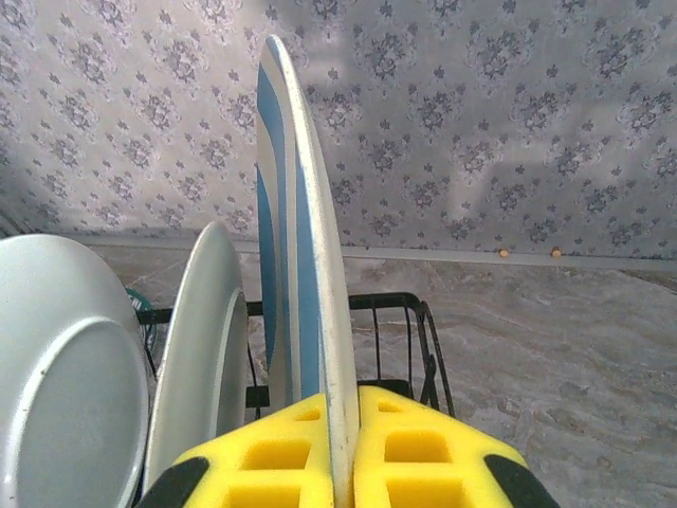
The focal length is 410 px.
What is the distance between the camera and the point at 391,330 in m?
0.56

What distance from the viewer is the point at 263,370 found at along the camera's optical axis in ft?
1.75

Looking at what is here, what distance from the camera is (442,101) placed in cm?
47.0

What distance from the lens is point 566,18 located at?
1.281 feet

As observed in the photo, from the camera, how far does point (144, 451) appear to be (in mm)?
250

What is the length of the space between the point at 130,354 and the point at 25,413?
0.08 m

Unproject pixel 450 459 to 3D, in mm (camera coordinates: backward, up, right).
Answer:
(-63, -32, 17)

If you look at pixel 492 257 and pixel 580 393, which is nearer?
pixel 580 393

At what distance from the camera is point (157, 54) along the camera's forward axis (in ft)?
1.53

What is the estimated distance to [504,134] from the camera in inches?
19.40

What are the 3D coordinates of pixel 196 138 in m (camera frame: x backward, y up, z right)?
(-0.550, 0.156, -0.192)

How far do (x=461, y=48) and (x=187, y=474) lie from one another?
1.517 feet

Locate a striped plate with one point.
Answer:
(302,265)

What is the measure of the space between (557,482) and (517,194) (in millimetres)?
347

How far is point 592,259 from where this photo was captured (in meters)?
0.62

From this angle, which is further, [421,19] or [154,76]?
[154,76]

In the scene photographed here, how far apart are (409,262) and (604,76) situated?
33.1cm

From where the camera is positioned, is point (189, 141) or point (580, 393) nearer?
point (580, 393)
